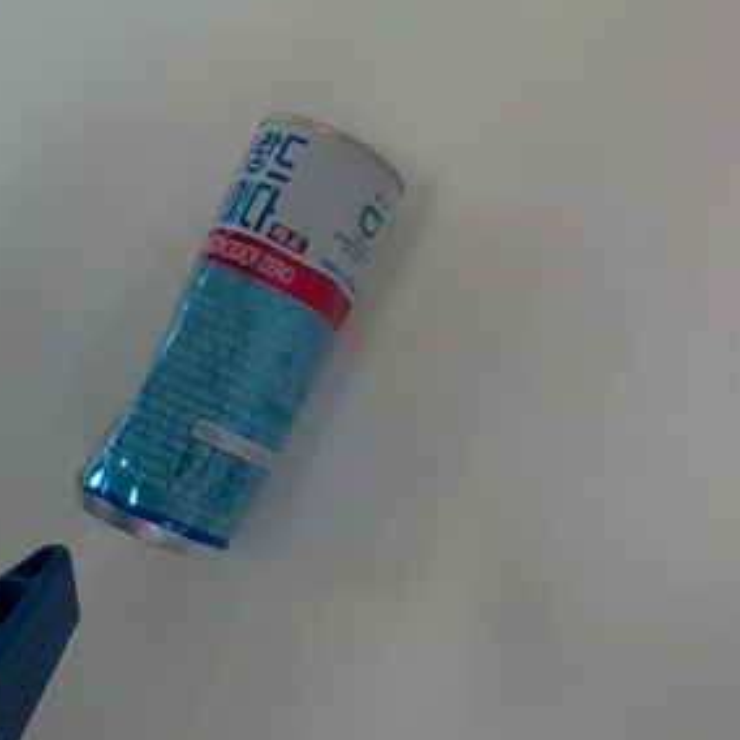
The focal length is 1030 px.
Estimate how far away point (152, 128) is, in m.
0.38
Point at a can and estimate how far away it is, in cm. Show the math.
Pixel: (303, 225)
Edges: (140, 539), (349, 136)
Size in the image = sqrt((349 - 140)^2 + (539 - 136)^2) = 454 px
Real size: about 13.2 cm
Distance from the camera = focal length * real size / size in the image = 1030 * 13.2 / 454 = 29.9 cm
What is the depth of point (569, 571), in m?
0.31
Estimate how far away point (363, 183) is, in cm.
31.4
